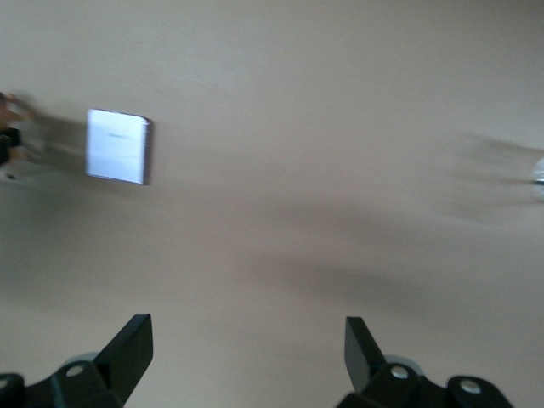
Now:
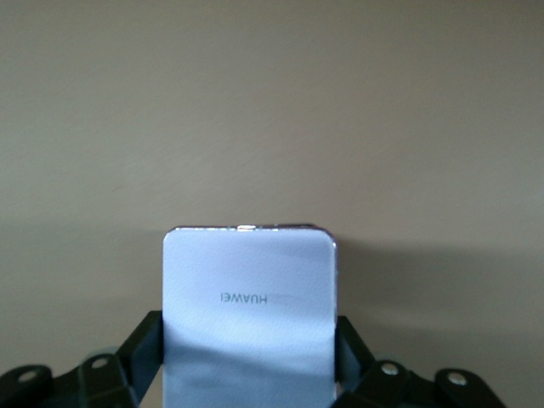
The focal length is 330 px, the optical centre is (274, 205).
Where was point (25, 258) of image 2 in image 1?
[89, 75]
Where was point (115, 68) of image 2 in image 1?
out of view
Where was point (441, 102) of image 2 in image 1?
[294, 21]
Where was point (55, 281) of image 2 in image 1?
[104, 88]
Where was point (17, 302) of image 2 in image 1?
[86, 95]
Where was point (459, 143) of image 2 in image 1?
[299, 43]
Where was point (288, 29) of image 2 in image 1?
out of view
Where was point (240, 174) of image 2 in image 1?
[195, 45]
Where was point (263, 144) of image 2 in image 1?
[207, 31]
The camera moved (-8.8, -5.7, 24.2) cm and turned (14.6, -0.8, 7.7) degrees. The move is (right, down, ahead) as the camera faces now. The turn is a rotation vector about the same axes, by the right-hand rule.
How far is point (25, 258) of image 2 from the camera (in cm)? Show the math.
In image 1: (89, 75)
Lens distortion: small
With the camera's turn undone = (89, 75) rotated by (-14.6, 0.8, -7.7) degrees = (95, 189)
Disparity in x = 95 - 25 = 70 px
Pixels from centre = 95 - 274 = -179 px
Depth = (focal length · move right - pixels from centre · move ahead) / disparity = (330 · (-8.8) - (-179) · 24.2) / 70 = (-2904 - (-4331.8)) / 70 = 1427.8 / 70 = 20.4 cm
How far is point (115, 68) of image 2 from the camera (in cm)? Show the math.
In image 1: out of view, so can't triangulate
Depth ≈ 20.1 cm
